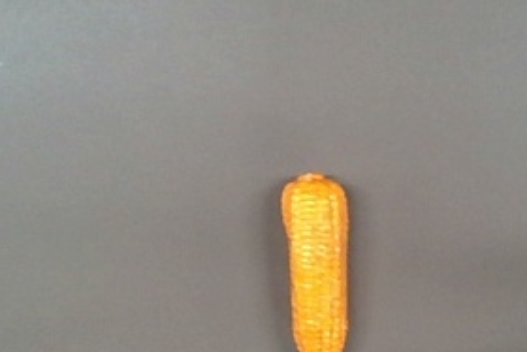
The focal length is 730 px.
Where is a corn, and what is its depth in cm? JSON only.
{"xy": [313, 200], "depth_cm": 46.1}
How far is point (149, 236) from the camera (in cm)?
50.9
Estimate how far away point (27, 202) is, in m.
0.51
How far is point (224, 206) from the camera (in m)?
0.50
